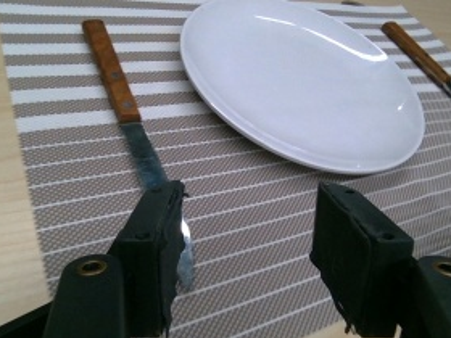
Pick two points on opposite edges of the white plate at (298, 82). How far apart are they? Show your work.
True size ≈ 19.6 cm
Opposite edges: (184, 25), (419, 142)
Apparent size = √((419 − 184)² + (142 − 25)²) = 263 px
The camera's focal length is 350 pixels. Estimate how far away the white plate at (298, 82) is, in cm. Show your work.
Depth = focal length × true size / apparent size = 350 × 19.6 / 263 = 26.1 cm
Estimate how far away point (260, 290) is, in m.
0.18
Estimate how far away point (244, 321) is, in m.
0.17
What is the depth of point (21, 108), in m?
0.20
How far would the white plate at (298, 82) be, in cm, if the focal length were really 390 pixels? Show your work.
Depth = focal length × true size / apparent size = 390 × 19.6 / 263 = 29.1 cm
